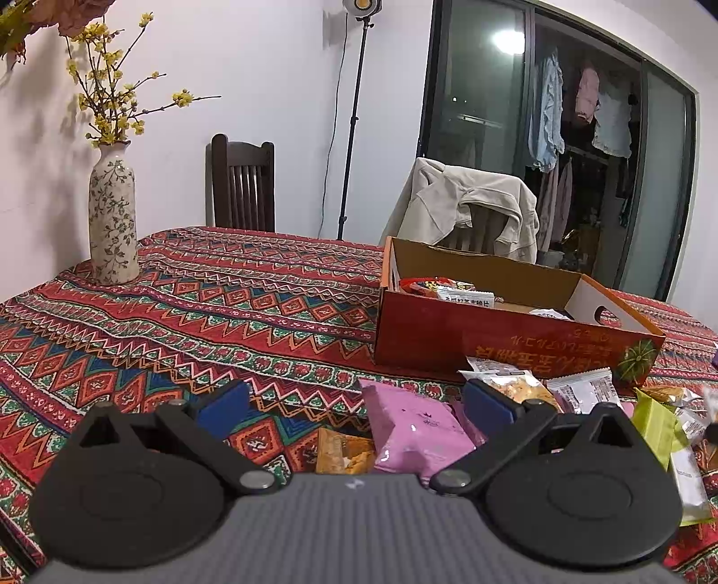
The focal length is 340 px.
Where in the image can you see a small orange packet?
[343, 449]

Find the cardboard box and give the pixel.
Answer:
[493,337]

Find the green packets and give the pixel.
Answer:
[657,425]

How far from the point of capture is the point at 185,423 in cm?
7.8

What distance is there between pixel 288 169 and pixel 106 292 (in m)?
1.111

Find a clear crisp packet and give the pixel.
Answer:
(515, 386)

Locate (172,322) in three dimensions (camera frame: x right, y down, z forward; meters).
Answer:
(-0.189, 0.024, 0.309)

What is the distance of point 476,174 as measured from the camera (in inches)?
44.86

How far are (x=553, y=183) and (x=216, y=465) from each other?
11.278ft

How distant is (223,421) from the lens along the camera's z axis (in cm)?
10.7

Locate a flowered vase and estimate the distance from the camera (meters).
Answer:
[112,215], 0.342 meters

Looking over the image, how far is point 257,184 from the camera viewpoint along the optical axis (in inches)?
41.75

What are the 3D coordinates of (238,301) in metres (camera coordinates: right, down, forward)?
(-0.138, 0.003, 0.382)

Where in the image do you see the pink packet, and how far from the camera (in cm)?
[414, 433], 15.9 cm

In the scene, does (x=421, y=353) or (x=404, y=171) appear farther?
(x=404, y=171)

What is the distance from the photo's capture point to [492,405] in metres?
0.107

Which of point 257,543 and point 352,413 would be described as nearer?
point 257,543

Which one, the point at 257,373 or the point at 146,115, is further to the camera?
the point at 146,115

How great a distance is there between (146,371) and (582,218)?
13.774 feet

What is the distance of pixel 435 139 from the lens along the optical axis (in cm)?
184.1

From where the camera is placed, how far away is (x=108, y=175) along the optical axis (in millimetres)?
322

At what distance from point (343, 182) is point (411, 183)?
27.33 inches

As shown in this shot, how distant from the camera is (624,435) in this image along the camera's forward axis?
0.218 ft
